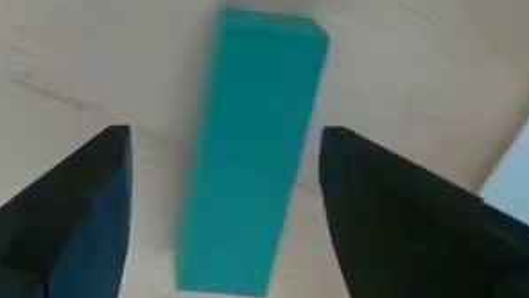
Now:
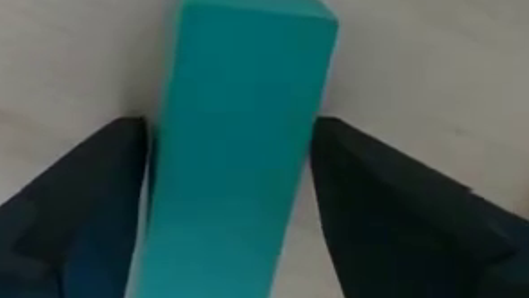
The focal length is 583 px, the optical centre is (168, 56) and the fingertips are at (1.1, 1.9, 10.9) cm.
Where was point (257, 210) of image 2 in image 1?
[273, 174]
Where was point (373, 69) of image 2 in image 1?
[358, 70]
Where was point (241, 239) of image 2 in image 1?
[261, 195]
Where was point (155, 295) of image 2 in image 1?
[200, 233]
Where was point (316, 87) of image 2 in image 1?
[313, 86]
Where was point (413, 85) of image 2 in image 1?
[387, 82]
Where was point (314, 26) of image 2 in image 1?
[313, 43]
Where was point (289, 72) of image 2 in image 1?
[297, 73]
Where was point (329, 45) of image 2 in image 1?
[323, 57]
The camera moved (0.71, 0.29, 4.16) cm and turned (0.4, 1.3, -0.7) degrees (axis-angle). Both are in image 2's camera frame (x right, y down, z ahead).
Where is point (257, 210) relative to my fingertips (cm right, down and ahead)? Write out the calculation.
In image 1: (273, 174)
Lens distortion: small
With the camera's turn undone = (273, 174) rotated by (-0.4, -1.3, 0.7) degrees = (258, 179)
Disparity in y = 179 − 210 = -31 px
Pixels from centre = 179 − 56 = 123 px
Depth = (focal length × move down − pixels from centre × move ahead) / disparity = (583 × 0.29 − 123 × 4.16) / (-31) = (169.07 − 511.68) / (-31) = -342.61 / (-31) = 11.1 cm
Right of the camera = (x − centre x) × depth / focal length = (257 − 168) × 11.1 / 583 = 1.7 cm
Down from the camera = (y − centre y) × depth / focal length = (210 − 56) × 11.1 / 583 = 2.9 cm
Offset = (right, down, depth) − fingertips = (1.7, 2.9, 11.1) − (1.1, 1.9, 10.9) = (0.6, 1.0, 0.2) cm
Is that point where the fingertips would close? maybe
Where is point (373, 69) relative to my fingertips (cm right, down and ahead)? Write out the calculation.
In image 1: (358, 70)
Lens distortion: small
With the camera's turn undone = (358, 70) rotated by (-0.4, -1.3, 0.7) degrees = (343, 76)
Disparity in x = 343 − 373 = -30 px
Pixels from centre = 343 − 168 = 175 px
Depth = (focal length × move right − pixels from centre × move ahead) / disparity = (583 × 0.71 − 175 × 4.16) / (-30) = (413.93 − 728) / (-30) = -314.07 / (-30) = 10.5 cm
Right of the camera = (x − centre x) × depth / focal length = (373 − 168) × 10.5 / 583 = 3.7 cm
Down from the camera = (y − centre y) × depth / focal length = (69 − 56) × 10.5 / 583 = 0.2 cm
Offset = (right, down, depth) − fingertips = (3.7, 0.2, 10.5) − (1.1, 1.9, 10.9) = (2.6, -1.7, -0.4) cm
Is that point where the fingertips would close? maybe
